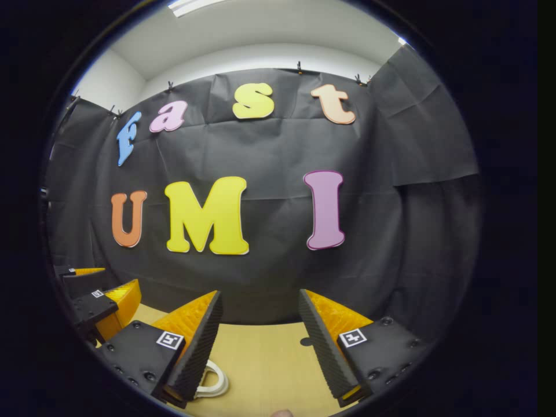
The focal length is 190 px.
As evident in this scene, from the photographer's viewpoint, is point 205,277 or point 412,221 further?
point 412,221

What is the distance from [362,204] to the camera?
27.54 inches

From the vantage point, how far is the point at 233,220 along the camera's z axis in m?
0.637

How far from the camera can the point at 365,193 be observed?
0.707m

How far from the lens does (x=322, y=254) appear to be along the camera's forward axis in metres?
0.645

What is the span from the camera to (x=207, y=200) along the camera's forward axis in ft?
2.117

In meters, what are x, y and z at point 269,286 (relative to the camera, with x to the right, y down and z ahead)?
(-0.027, 0.337, 0.628)

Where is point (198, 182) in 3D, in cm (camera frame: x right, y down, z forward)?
(-30.7, -11.6, 65.4)

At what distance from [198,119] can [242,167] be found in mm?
376

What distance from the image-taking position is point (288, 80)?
707 millimetres

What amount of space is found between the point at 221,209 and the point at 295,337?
0.642 m

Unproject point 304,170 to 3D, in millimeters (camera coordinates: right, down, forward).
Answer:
(101, -159, 655)

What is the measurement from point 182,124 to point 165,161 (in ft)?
0.710

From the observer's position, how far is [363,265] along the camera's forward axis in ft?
2.265

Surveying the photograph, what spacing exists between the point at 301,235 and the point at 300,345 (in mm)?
483

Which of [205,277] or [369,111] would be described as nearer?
[205,277]

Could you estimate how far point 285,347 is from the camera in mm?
467

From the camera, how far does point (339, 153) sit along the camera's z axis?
2.194ft

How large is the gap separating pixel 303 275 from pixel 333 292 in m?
0.177

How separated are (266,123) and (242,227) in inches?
19.34
